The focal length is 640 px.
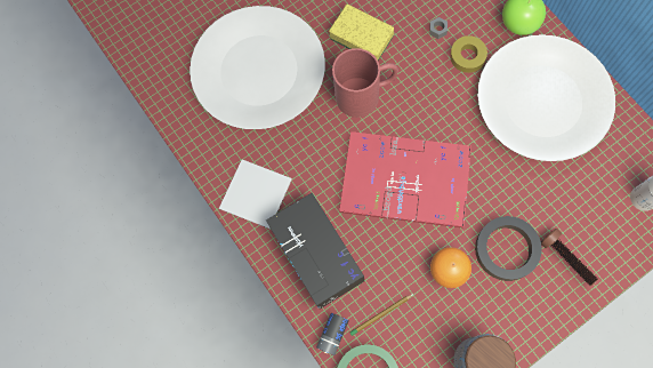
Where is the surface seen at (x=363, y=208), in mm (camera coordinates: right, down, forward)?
(65, 43, 1109)

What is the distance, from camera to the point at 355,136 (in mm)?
1146

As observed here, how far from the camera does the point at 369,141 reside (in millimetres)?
1142

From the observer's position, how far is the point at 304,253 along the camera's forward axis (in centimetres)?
103.8

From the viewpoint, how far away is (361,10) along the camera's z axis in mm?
1196

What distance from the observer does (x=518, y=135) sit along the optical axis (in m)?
1.131

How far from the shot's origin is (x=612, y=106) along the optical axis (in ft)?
3.674

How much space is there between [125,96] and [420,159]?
1.406m

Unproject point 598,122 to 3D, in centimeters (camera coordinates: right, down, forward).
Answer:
(48.4, -10.9, 112.0)

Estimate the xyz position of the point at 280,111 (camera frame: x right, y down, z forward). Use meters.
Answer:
(-0.083, -0.132, 1.168)

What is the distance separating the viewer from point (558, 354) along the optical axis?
189.2 cm

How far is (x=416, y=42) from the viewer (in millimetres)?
1204

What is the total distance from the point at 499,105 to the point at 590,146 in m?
0.174

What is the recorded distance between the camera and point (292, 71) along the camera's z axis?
119.8 centimetres

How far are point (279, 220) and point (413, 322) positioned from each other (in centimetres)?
28.2
